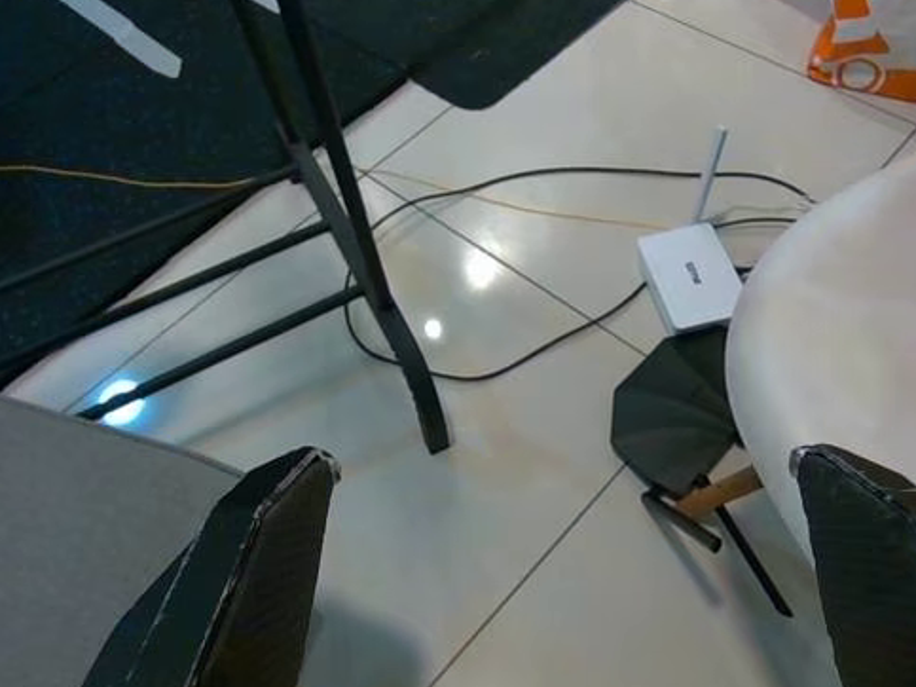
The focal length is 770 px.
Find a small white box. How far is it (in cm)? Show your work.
Position in the image: (691, 274)
Edge pixels: (651, 290), (730, 263)
Apparent size = sqrt((730 - 651)^2 + (290 - 263)^2) = 83 px
Real size: about 10.4 cm
Distance = focal length * real size / apparent size = 770 * 10.4 / 83 = 96.5 cm
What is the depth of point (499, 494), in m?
0.86
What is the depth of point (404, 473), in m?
0.88
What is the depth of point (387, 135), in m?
1.18
